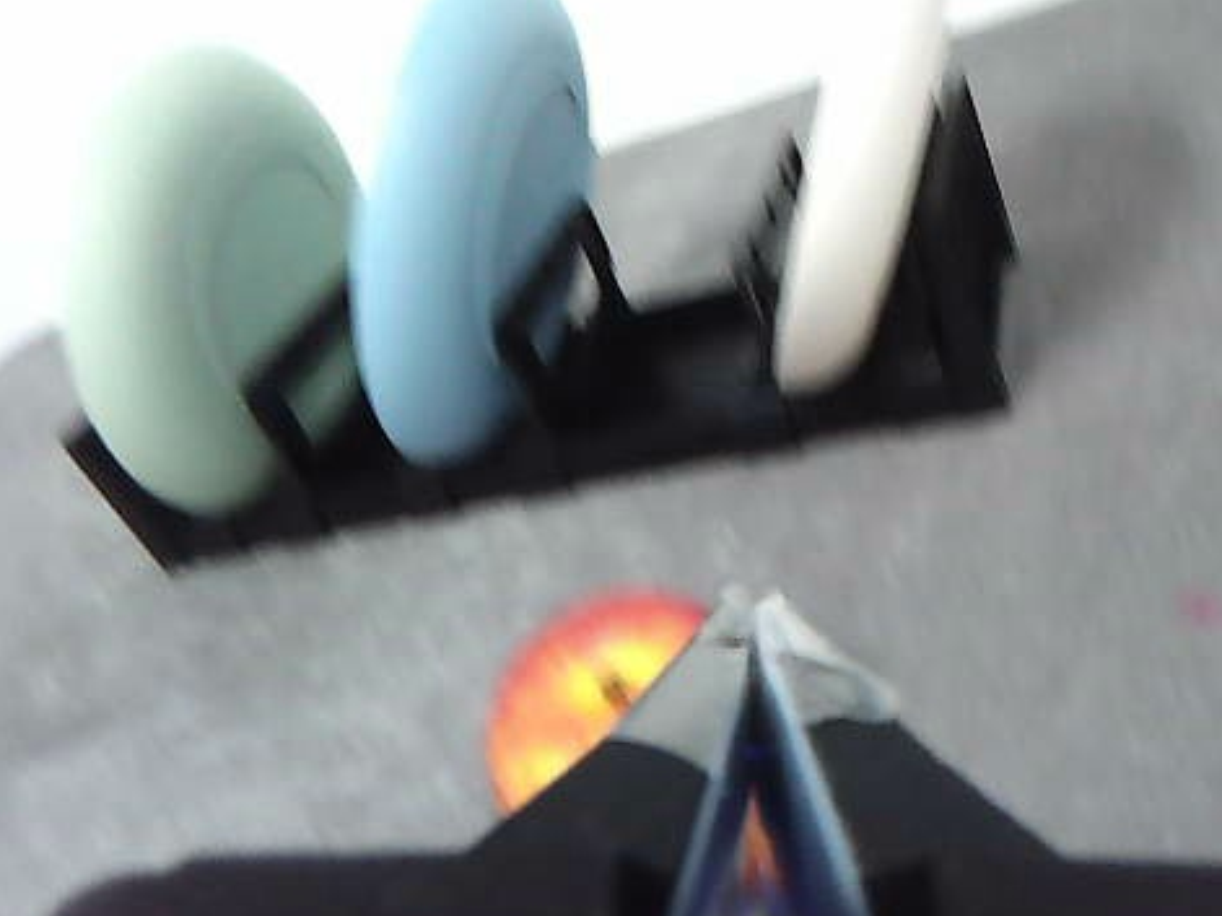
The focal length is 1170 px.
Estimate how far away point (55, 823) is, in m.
0.41
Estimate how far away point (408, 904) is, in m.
0.06
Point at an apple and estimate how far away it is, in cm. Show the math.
Position in the image: (572, 683)
Opposite edges: (488, 767), (662, 593)
Size in the image = √((662 − 488)² + (767 − 593)²) = 246 px
Physical size ≈ 5.8 cm
Depth = focal length × physical size / size in the image = 1170 × 5.8 / 246 = 27.6 cm
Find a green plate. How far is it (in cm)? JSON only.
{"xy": [208, 271], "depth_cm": 45.5}
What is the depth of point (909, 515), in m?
0.38
